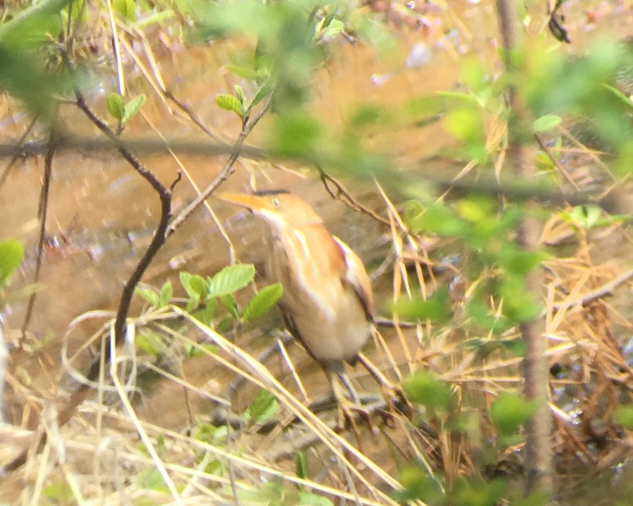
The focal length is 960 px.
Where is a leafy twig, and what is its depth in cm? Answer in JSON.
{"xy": [222, 174], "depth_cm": 77.4}
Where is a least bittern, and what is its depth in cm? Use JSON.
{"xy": [317, 285], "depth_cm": 100.2}
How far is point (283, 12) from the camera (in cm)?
50.7
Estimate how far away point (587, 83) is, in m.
0.552
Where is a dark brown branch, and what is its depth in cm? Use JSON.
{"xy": [41, 231], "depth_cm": 80.9}
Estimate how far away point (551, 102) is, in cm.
55.4
